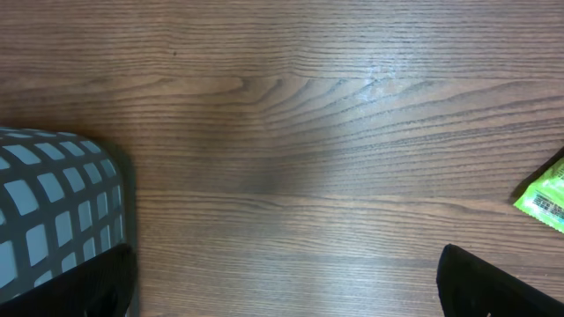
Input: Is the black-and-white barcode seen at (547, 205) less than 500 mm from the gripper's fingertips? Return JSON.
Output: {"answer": true}
